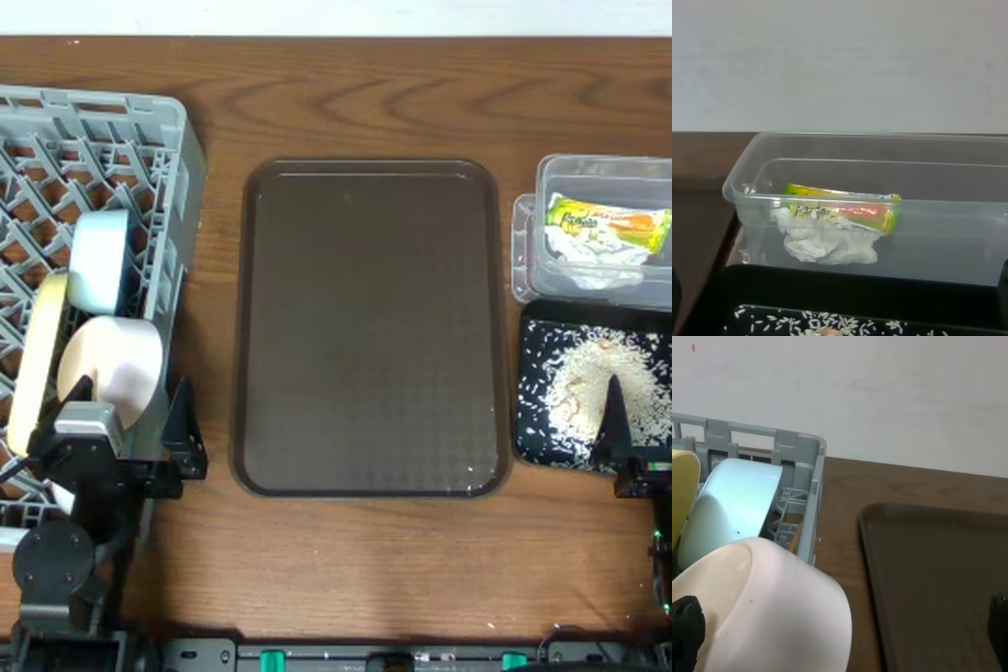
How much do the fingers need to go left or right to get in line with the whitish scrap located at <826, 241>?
left 6 millimetres
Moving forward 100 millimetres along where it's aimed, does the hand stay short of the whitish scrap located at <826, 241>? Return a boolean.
true
